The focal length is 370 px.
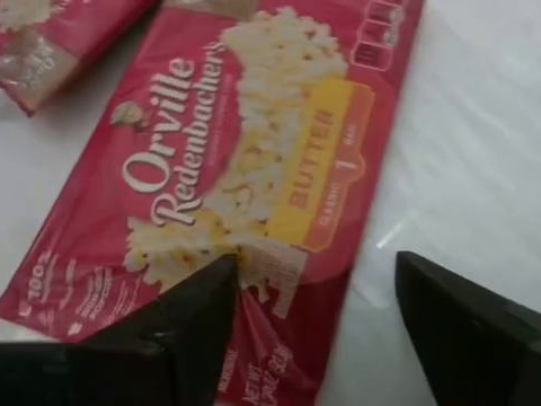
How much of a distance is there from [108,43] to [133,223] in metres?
0.081

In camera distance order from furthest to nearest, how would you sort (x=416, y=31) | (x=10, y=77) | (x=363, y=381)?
(x=10, y=77) > (x=416, y=31) > (x=363, y=381)

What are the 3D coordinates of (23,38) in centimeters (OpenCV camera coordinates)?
(-9.8, -6.5, 14.5)

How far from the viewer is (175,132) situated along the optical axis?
11.1 cm

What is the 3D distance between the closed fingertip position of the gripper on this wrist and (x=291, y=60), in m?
0.065

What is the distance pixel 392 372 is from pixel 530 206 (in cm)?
5.6

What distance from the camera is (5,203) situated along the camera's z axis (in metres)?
0.139

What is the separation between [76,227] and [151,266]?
0.027 metres

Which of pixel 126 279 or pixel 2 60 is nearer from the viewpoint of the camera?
pixel 126 279

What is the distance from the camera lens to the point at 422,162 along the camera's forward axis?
0.105m

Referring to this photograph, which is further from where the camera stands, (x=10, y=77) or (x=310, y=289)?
(x=10, y=77)

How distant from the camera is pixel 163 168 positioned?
10.8 cm

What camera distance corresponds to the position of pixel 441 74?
4.43 inches

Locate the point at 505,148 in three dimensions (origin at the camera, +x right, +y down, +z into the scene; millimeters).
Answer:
(66, -15, 100)

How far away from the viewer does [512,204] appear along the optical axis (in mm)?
95

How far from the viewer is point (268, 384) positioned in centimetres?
9.5

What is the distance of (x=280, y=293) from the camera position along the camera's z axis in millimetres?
98

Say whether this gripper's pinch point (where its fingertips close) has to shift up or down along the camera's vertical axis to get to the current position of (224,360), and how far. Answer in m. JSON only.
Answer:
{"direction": "down", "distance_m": 0.023}

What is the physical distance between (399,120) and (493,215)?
0.127 ft

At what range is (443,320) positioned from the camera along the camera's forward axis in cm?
7.8

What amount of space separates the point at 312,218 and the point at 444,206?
0.036m

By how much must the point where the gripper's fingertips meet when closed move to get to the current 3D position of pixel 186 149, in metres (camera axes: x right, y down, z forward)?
(-0.038, -0.035, 0.000)

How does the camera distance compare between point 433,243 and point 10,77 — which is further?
point 10,77

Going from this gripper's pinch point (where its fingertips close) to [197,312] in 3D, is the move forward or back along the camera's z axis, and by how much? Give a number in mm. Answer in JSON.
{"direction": "back", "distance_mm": 38}

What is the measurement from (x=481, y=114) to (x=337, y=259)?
0.061 meters

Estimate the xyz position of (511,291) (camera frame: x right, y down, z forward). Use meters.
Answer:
(0.060, 0.022, 0.088)

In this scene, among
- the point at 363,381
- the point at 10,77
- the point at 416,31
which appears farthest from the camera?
the point at 10,77
